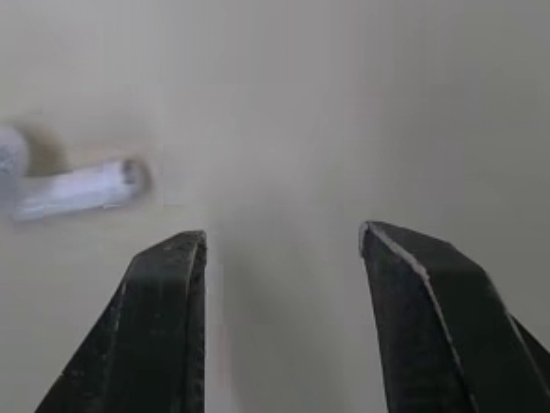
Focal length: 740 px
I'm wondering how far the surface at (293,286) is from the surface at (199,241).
I get 2.8 cm.

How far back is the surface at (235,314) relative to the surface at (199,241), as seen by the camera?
By about 2.3 cm.

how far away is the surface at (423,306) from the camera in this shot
Its depth is about 7.6 cm.

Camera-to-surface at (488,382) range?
Somewhere near 6.5 cm.

